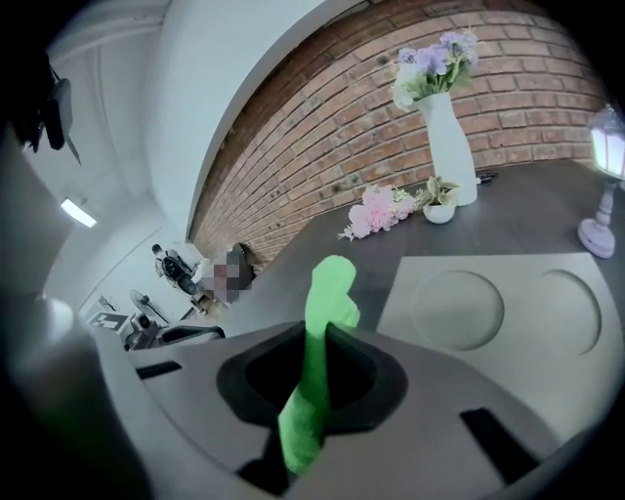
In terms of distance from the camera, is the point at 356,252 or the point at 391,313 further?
the point at 356,252

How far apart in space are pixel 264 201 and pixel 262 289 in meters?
0.684

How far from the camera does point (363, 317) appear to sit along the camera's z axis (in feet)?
0.611

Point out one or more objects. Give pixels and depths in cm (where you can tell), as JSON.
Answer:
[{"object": "small pot", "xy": [437, 211], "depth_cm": 22.3}, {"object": "cloth", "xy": [329, 283], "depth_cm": 11.4}, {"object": "brick wall", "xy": [322, 146], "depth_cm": 53.1}, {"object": "small lamp", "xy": [598, 234]}, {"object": "box", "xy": [507, 312]}]

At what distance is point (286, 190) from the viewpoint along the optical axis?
0.764m

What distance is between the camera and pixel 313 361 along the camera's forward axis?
0.306 feet

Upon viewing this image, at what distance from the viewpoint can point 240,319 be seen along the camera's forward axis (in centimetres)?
33.2

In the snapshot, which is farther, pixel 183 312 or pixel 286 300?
pixel 183 312

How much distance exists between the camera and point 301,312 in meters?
0.254

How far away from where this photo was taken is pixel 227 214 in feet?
4.125

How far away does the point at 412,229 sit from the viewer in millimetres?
276

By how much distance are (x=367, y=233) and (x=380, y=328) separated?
254 mm

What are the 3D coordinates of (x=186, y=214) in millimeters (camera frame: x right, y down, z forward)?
(-1743, -508, 1613)

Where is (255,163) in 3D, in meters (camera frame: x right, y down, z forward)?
(-0.337, -0.502, 0.740)

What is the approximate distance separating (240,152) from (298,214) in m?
0.517

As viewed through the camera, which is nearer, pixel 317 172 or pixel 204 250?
pixel 317 172

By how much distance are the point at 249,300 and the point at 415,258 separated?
0.406 meters

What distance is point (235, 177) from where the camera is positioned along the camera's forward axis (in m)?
0.887
